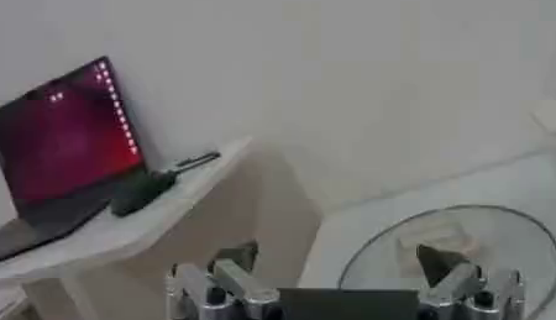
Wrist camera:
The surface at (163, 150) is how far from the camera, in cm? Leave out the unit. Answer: 89.3
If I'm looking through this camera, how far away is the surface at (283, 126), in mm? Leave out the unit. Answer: 793
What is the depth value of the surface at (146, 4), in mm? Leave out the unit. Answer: 789
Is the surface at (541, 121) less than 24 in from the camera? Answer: yes
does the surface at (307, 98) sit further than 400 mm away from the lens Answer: yes
